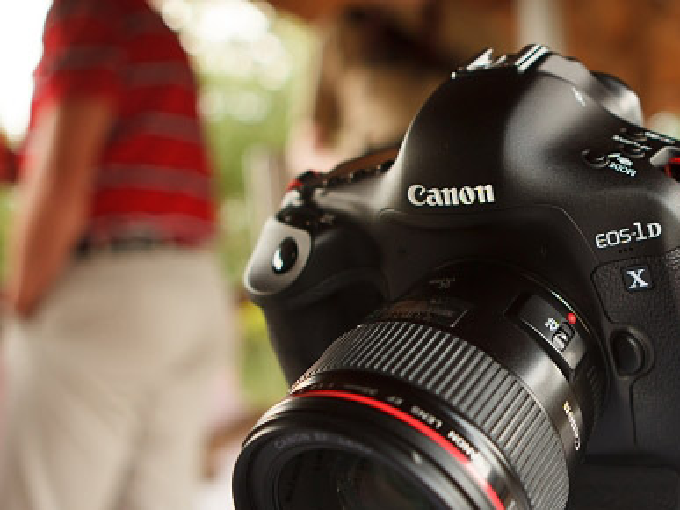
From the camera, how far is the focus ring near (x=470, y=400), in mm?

The estimated depth of the focus ring near (x=470, y=400) from the camera is 380 millimetres.

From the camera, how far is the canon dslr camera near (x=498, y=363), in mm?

The estimated depth of the canon dslr camera near (x=498, y=363) from the camera is 395 millimetres.

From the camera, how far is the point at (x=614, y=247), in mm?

The estimated depth of the point at (x=614, y=247) from the camera is 421 millimetres.

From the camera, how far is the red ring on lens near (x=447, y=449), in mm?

The estimated depth of the red ring on lens near (x=447, y=449) from the camera is 362 millimetres.

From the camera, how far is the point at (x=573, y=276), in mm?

The estimated depth of the point at (x=573, y=276) from the camera is 432 millimetres.

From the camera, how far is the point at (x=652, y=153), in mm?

The estimated depth of the point at (x=652, y=153) from the camera is 419 millimetres.

